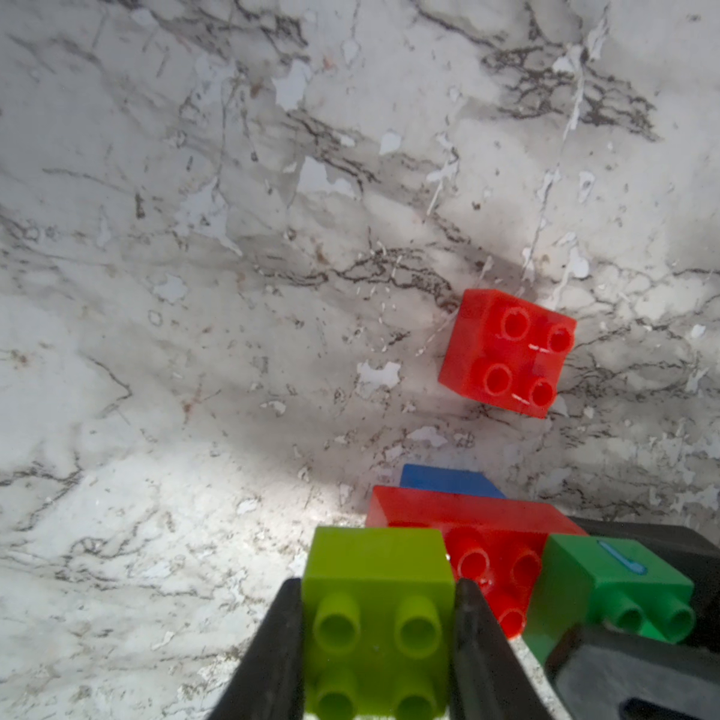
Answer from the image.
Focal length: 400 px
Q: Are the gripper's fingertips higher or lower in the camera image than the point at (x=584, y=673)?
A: higher
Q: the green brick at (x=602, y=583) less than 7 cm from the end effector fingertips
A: yes
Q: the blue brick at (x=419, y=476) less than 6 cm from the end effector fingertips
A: yes
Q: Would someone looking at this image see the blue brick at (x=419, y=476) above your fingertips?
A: yes
